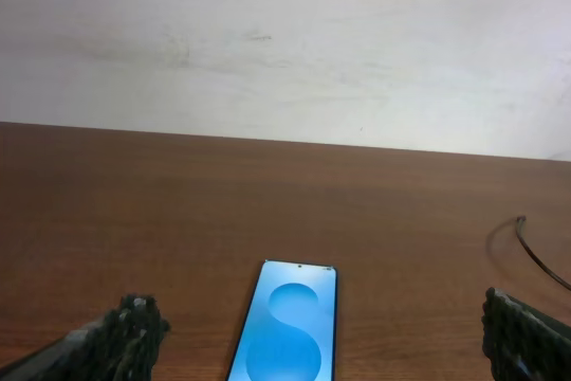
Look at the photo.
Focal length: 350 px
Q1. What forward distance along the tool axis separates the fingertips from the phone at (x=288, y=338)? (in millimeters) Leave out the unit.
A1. 126

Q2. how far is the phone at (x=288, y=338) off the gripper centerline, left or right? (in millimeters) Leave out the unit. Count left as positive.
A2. +29

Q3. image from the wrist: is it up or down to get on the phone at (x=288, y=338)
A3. down

